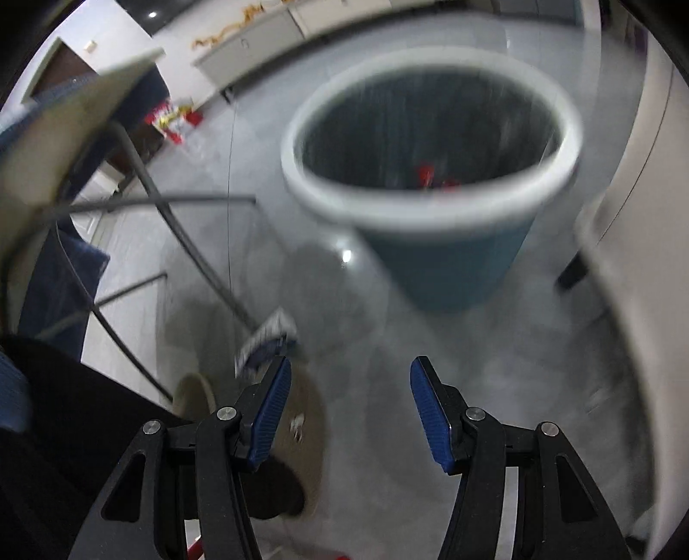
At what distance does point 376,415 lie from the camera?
33.9 cm

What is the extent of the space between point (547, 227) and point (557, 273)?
8.1cm

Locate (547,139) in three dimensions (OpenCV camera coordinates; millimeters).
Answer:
(146, -114, 130)

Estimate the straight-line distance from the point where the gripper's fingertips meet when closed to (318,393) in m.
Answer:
0.280

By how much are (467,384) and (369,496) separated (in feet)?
0.697

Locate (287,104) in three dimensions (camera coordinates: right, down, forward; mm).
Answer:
(-244, -731, 815)

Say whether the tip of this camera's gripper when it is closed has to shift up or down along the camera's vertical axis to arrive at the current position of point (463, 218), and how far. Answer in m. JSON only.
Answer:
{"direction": "up", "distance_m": 0.069}

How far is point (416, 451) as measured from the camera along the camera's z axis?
30.2 cm

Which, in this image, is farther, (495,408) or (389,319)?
(389,319)

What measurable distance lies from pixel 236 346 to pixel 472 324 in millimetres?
422

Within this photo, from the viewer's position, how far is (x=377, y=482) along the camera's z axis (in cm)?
30.3

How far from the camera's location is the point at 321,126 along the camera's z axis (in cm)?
21.8

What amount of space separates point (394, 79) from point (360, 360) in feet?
1.190

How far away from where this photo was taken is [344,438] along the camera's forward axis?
343mm

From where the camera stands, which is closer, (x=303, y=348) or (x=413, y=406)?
(x=413, y=406)

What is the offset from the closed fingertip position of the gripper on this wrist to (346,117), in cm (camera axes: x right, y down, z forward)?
(-0.5, -21.8, 10.1)

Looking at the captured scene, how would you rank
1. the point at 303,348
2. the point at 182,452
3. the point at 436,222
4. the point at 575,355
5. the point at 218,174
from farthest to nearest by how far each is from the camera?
the point at 218,174
the point at 303,348
the point at 575,355
the point at 436,222
the point at 182,452

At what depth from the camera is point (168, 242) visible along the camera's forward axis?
2.592 ft

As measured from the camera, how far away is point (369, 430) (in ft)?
1.099

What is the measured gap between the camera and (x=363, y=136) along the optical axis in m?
0.253

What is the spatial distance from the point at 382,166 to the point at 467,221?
8.77 inches

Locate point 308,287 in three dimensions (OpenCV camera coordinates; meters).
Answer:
(-0.071, -0.012, 0.455)

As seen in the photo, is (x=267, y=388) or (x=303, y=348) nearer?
(x=267, y=388)

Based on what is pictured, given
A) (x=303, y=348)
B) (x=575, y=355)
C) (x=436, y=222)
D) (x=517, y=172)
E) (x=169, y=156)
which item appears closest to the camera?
(x=436, y=222)

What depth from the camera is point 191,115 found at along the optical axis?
1276mm

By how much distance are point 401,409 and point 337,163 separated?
31.2cm

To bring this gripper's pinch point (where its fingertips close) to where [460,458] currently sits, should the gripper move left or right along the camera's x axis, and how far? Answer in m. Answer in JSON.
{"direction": "right", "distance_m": 0.030}
